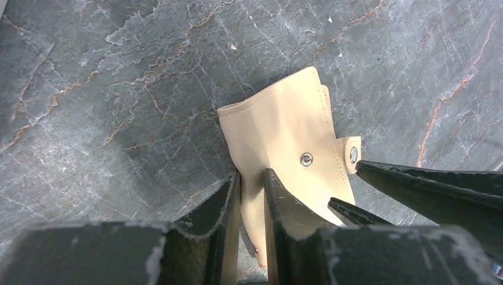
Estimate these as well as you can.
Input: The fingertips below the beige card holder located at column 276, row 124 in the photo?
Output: yes
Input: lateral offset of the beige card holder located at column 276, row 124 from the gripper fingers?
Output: 0.6 inches to the right
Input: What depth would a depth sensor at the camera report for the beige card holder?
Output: approximately 5.7 inches
